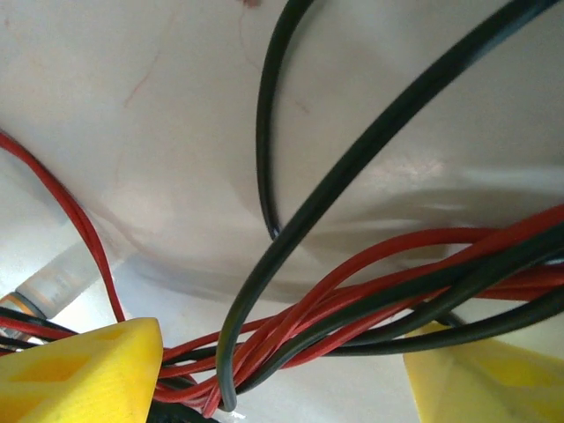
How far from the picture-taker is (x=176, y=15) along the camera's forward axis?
7.1cm

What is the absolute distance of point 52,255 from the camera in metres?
0.227

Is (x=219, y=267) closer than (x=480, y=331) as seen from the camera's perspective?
No

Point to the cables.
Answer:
(370,291)

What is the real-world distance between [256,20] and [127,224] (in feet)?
0.346

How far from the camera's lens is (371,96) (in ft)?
0.202

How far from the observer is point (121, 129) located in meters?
0.104

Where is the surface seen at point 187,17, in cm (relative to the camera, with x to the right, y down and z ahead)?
(-1.9, -4.0, 7.0)

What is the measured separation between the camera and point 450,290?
0.211 feet

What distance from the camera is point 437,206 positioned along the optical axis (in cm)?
6.8

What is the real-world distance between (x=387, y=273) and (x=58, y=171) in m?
0.136

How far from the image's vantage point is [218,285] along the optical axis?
0.135 metres

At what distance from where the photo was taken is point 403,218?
2.91 inches

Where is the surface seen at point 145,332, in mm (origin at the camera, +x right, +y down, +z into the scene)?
(-33, 29, 84)

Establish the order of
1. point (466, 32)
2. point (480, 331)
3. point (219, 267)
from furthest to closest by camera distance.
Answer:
1. point (219, 267)
2. point (480, 331)
3. point (466, 32)

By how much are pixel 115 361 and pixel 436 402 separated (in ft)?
0.231

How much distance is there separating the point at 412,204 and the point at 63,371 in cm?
8.2
